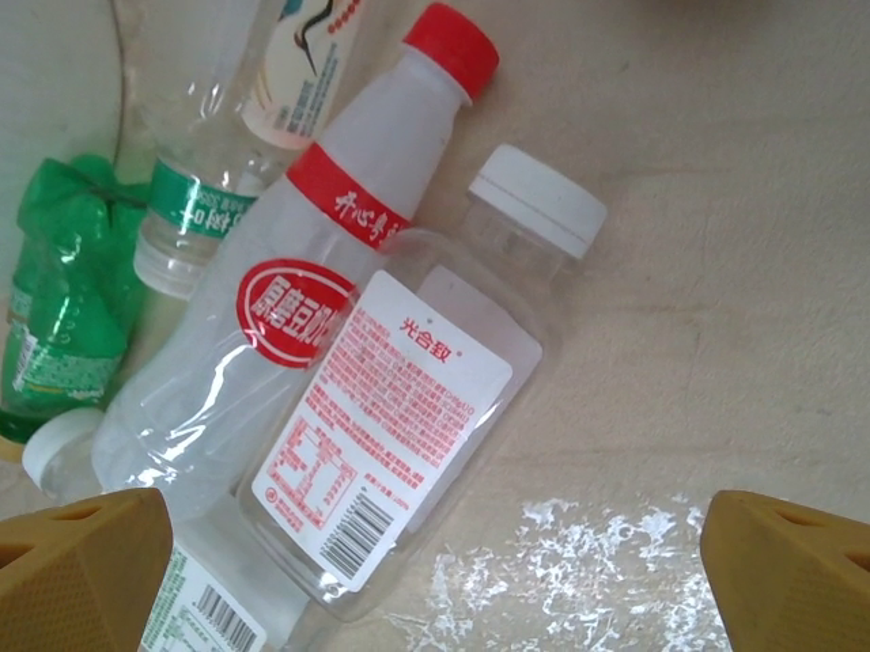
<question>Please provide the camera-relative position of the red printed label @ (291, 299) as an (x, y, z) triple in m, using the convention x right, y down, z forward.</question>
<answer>-0.045, -0.007, 0.172</answer>
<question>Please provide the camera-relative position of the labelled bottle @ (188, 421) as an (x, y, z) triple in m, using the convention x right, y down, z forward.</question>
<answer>-0.086, 0.035, 0.188</answer>
